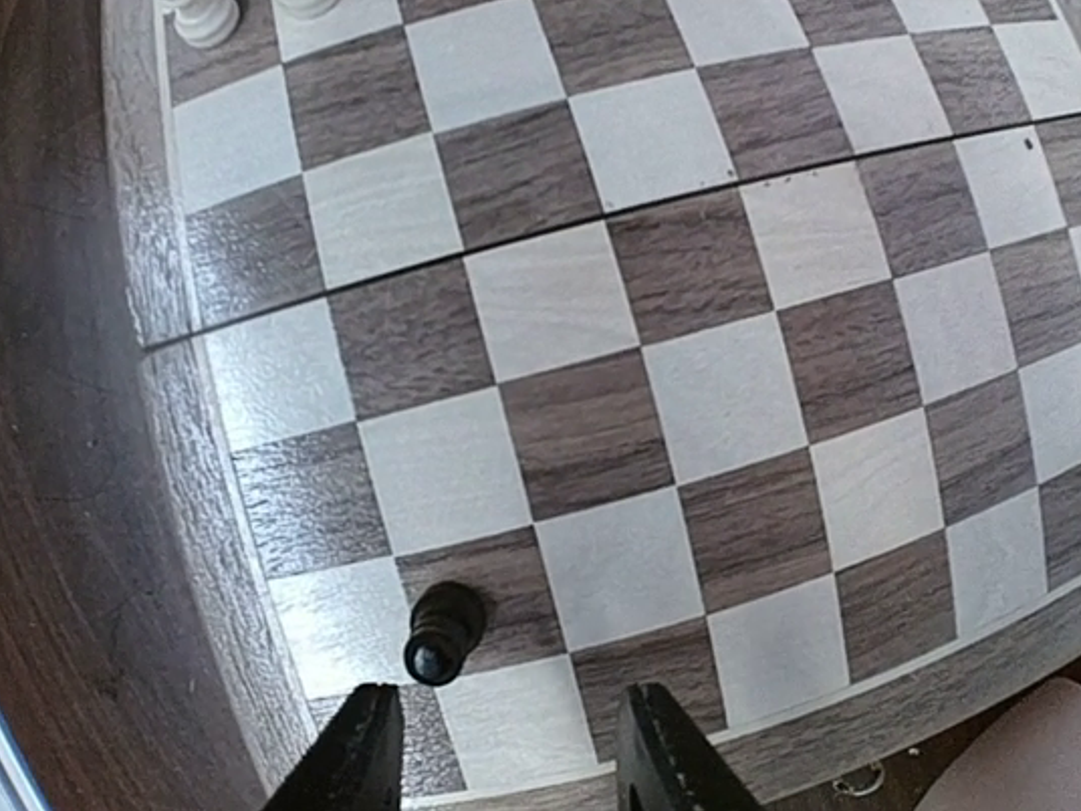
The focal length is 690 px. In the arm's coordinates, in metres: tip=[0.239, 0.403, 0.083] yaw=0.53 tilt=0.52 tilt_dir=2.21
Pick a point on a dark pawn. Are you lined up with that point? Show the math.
Dark pawn: pixel (450, 616)
Going straight down, the gripper lands at: (522, 631)
Gap right in the image ≈ -0.013 m
Gap up in the image ≈ 0.007 m
Image right, in the arm's axes = (cos(yaw), sin(yaw)) = (cos(0.53), sin(0.53)) = (0.863, 0.506)
Image up, in the arm's axes = (-sin(yaw), cos(yaw)) = (-0.506, 0.863)
Move = gap right × image right + gap up × image up = -0.013 × (0.863, 0.506) + 0.007 × (-0.506, 0.863) = (-0.015, -0.001) m
Goal = tip + move = (0.239, 0.403) + (-0.015, -0.001) = (0.224, 0.402) m
Distance to move = √((-0.015)² + (-0.001)²) = 0.015 m
Lined up (within 0.02 m)? 0.015 < 0.02, so yes
